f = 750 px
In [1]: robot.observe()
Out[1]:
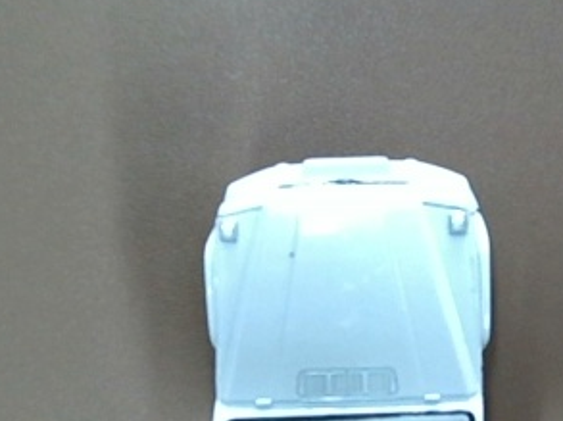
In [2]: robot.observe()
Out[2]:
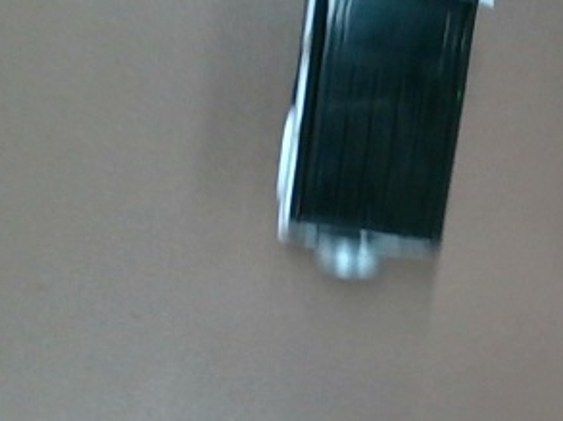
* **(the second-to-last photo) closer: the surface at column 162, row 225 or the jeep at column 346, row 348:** jeep at column 346, row 348
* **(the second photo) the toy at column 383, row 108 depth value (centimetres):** 21
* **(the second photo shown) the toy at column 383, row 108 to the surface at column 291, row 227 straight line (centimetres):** 5
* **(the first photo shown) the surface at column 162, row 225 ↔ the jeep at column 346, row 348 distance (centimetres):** 5
